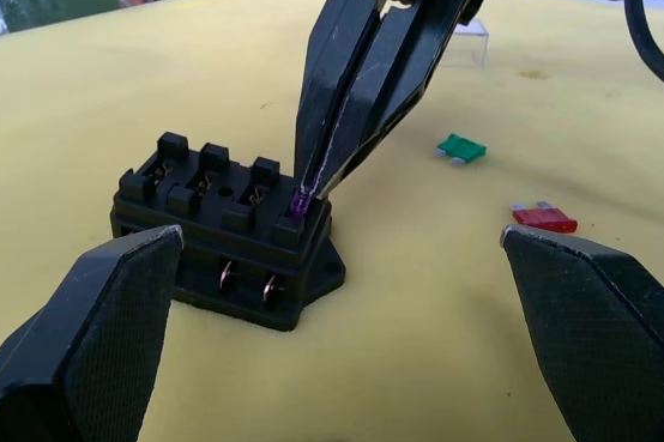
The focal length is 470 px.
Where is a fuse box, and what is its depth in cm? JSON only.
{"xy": [223, 230], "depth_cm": 13.7}
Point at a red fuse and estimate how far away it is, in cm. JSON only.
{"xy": [544, 218], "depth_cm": 17.0}
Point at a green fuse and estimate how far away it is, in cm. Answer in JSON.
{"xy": [459, 149], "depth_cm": 21.4}
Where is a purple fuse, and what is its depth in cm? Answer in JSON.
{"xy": [301, 203], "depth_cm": 13.6}
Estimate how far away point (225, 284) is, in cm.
14.0
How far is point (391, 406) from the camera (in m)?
0.115
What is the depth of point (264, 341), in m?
0.133
